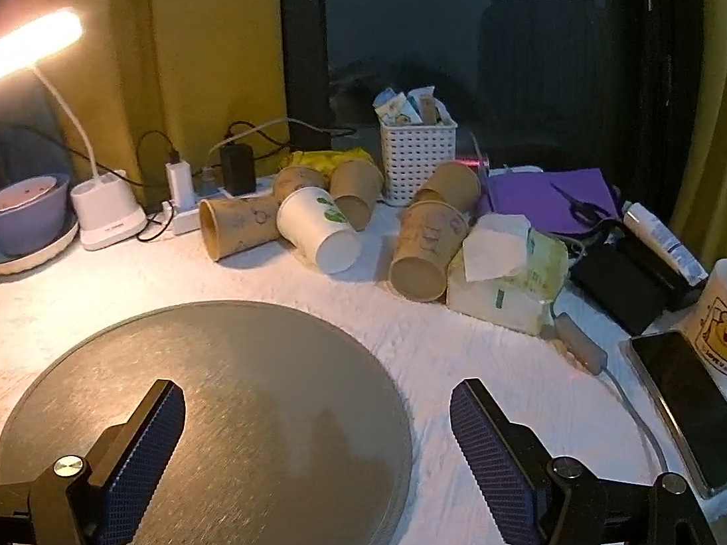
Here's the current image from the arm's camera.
If x runs from the photo's left edge rightward, is the white paper cup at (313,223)'s x minus the desk lamp's x negative? Answer in JSON.
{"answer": "no"}
Shifting the desk lamp which way, right or left in the camera view, would widen the horizontal gap between it and the white paper cup? Answer in JSON.
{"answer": "left"}
